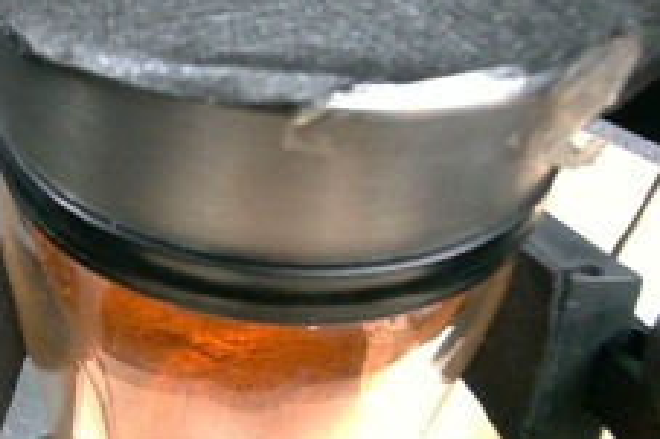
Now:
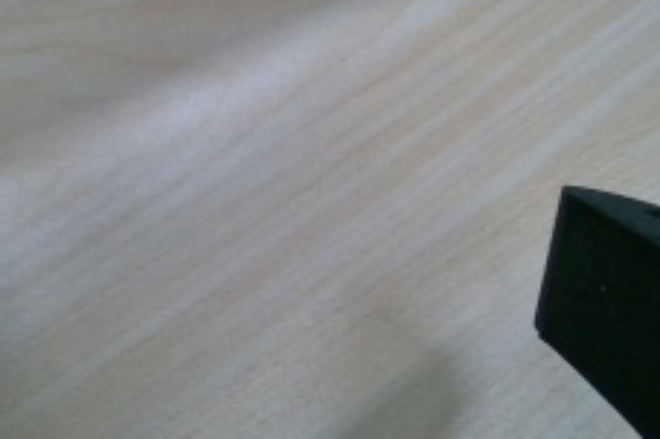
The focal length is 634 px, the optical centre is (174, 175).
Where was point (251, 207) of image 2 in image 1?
out of view
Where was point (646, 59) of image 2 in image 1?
out of view
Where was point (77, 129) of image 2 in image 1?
out of view
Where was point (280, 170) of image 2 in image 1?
out of view
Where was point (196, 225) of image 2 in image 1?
out of view
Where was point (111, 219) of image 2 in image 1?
out of view
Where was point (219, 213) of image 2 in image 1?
out of view
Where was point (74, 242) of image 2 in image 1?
out of view
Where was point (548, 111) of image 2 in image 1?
out of view
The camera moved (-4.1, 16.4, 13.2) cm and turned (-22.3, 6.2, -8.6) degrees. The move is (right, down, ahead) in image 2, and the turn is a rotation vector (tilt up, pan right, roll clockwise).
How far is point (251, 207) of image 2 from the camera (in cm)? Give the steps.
Same point in image 1: out of view, so can't triangulate
Depth ≈ 18.4 cm
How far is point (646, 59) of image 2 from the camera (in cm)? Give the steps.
Same point in image 1: out of view, so can't triangulate
Depth ≈ 24.7 cm
